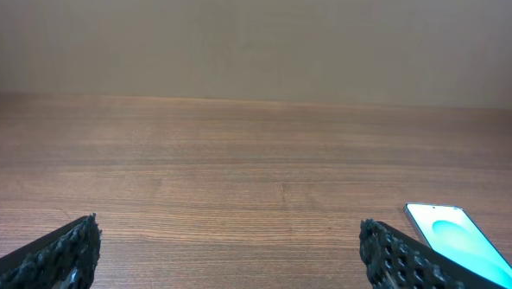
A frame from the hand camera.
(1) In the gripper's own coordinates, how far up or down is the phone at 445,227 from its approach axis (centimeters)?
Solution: Shift 16.9 centimeters down.
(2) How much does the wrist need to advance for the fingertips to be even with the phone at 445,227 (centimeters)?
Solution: 17.3 centimeters ahead.
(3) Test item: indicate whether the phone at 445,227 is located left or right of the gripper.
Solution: Right, judging by the image.
